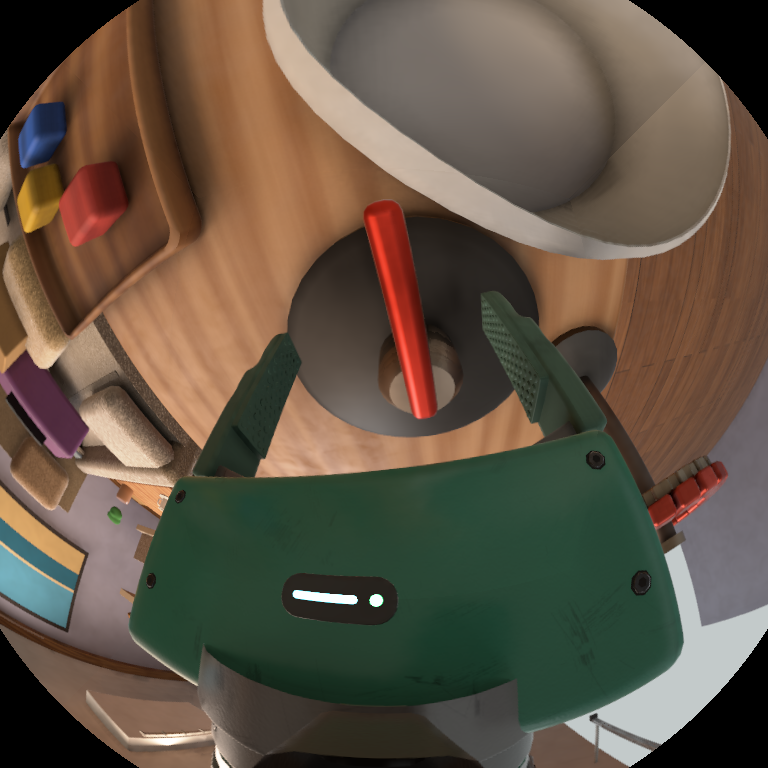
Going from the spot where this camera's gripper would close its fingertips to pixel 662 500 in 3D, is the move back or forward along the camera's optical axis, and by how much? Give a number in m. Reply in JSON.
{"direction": "back", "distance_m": 0.062}

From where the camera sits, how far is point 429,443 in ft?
1.005

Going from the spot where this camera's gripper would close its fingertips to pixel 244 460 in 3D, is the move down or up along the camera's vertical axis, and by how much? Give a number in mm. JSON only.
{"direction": "down", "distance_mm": 60}

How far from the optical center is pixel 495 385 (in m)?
0.229

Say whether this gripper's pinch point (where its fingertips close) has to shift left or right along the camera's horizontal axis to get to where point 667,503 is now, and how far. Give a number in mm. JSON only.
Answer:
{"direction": "right", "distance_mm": 148}

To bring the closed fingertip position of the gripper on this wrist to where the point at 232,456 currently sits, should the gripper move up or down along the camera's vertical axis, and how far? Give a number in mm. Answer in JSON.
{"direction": "down", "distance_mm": 57}

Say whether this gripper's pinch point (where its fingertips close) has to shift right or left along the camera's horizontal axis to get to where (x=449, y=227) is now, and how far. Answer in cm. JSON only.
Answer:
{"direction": "right", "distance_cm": 4.1}

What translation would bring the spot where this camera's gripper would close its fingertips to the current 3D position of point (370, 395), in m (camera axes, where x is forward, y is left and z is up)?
(0.095, 0.012, -0.039)

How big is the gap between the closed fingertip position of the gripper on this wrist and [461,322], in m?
0.076

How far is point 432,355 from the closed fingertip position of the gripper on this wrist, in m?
0.041

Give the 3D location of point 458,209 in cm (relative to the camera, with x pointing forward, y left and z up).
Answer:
(7.4, -2.4, 5.7)

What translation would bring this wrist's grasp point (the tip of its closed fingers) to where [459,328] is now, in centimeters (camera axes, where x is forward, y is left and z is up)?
(5.1, -5.5, 1.1)

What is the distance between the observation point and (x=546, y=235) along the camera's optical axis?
0.225ft

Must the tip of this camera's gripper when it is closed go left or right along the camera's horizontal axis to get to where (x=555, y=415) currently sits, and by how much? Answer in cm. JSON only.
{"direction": "right", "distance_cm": 5.3}

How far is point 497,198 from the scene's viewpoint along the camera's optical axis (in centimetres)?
6.2

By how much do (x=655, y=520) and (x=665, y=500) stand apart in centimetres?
1.2

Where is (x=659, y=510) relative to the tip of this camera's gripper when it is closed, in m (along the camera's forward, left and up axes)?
(-0.063, -0.144, -0.096)

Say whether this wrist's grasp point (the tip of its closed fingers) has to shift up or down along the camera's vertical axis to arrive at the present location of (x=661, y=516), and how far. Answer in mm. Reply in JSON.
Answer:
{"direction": "down", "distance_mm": 98}
